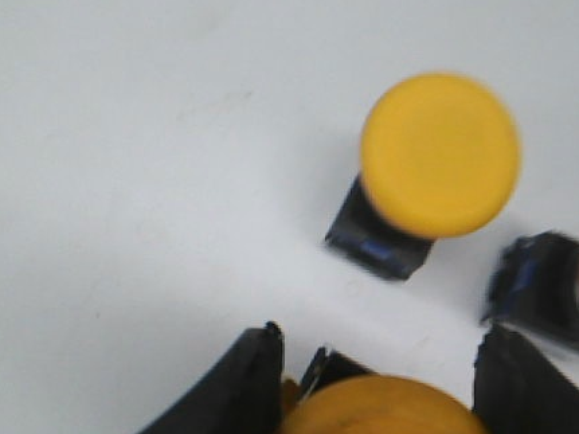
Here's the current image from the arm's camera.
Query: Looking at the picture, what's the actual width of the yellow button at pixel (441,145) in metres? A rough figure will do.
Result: 0.04 m
